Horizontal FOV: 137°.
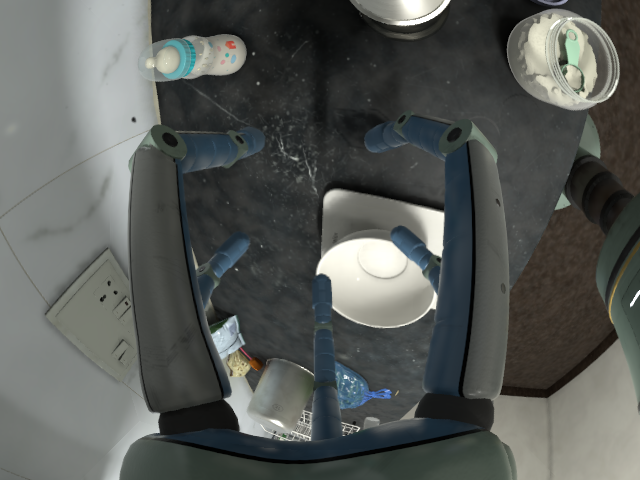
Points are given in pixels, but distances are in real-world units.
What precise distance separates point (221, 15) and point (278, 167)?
0.773 feet

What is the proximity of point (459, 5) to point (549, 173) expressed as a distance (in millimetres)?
216

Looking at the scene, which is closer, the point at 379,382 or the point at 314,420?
the point at 314,420

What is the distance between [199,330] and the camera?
0.139 feet

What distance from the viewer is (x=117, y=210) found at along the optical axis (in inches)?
13.54

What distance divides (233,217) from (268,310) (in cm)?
24.1

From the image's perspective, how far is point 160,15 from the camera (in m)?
0.26

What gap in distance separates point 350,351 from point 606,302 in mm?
555

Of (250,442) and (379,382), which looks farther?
(379,382)

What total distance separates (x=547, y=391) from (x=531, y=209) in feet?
9.35

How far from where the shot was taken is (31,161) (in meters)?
0.18

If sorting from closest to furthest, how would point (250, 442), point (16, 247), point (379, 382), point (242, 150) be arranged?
point (250, 442) → point (242, 150) → point (16, 247) → point (379, 382)

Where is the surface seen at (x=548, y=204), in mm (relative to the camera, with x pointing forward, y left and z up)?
(251, -290, 45)

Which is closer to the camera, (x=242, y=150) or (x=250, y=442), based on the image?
(x=250, y=442)

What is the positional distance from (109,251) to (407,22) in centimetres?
47.8

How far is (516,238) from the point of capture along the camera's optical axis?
29.4cm

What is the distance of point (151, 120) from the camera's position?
360 millimetres

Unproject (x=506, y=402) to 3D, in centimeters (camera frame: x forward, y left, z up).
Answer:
(168.7, -168.5, -146.8)

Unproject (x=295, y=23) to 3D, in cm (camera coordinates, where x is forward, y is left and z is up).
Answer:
(23.7, 2.8, 24.9)

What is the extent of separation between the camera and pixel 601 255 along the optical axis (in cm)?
28.6

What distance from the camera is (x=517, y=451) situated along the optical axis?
4.236 ft

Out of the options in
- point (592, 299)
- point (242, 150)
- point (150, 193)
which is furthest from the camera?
point (592, 299)

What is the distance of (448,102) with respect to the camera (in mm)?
240
